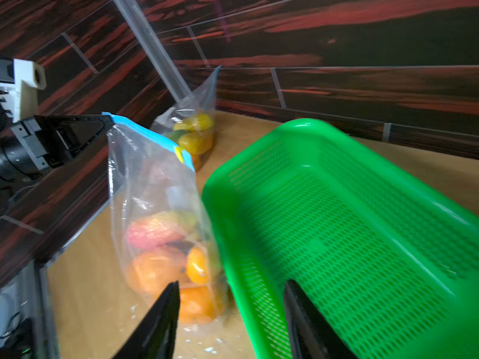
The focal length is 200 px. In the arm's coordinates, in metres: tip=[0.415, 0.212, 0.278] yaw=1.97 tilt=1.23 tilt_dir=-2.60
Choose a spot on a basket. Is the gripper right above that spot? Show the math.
Basket: at (322, 216)
Where the gripper would land: (298, 346)
Offset right in the picture: about 0.079 m
Offset up in the picture: about 0.167 m
Picture right, in the arm's axes = (cos(yaw), sin(yaw)) = (cos(1.97), sin(1.97)) = (-0.389, 0.921)
Picture up, in the arm's axes = (-sin(yaw), cos(yaw)) = (-0.921, -0.389)
Move = offset right * picture right + offset up * picture up = 0.079 * (-0.389, 0.921) + 0.167 * (-0.921, -0.389) = (-0.185, 0.008) m
Target = tip + move = (0.415, 0.212) + (-0.185, 0.008) = (0.230, 0.220) m
Length of the move = sqrt((-0.185)^2 + 0.008^2) = 0.185 m
Lined up (within 0.02 m)? 0.185 >= 0.02, so no
